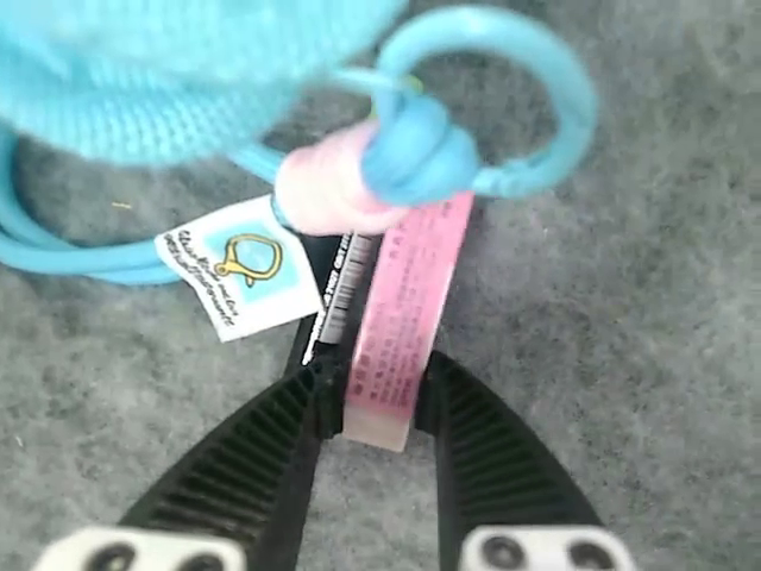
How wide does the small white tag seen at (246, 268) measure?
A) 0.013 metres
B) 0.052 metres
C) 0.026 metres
C
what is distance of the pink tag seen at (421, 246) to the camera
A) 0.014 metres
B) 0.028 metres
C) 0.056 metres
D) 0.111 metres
D
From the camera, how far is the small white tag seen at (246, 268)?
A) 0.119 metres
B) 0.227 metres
A
